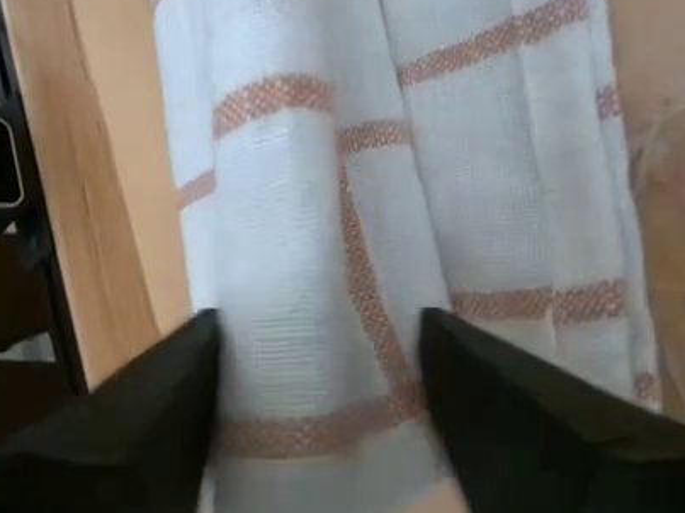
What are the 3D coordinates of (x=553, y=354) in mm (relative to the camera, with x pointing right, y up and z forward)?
(42, -20, 118)

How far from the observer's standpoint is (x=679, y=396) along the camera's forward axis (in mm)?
116

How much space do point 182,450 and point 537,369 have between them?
0.051 meters

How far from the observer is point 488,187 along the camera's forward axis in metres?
0.123

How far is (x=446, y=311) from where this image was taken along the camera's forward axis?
116 millimetres

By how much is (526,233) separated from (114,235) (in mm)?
152

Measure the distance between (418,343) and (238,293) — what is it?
0.122 feet

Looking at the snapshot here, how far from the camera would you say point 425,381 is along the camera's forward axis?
0.105 meters

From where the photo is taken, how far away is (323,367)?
0.089 meters

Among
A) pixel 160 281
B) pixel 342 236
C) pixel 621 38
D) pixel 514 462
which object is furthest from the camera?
pixel 160 281

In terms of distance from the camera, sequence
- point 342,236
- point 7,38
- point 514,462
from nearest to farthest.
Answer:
point 514,462 → point 342,236 → point 7,38

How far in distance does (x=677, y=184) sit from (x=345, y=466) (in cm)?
8.4

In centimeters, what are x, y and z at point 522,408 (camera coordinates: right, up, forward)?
(2.3, -1.9, 7.4)

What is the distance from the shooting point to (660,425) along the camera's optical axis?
0.067m

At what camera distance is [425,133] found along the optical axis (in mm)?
127

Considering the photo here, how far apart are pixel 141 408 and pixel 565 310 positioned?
8.7cm

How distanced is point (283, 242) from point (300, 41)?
38 millimetres

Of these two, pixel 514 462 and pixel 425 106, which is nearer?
pixel 514 462

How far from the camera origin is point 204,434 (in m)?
0.085

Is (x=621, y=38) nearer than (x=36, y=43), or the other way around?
(x=621, y=38)

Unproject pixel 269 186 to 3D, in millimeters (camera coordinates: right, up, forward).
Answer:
(-13, 12, 94)

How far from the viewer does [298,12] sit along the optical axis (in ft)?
0.331

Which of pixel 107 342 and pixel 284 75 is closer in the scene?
pixel 284 75
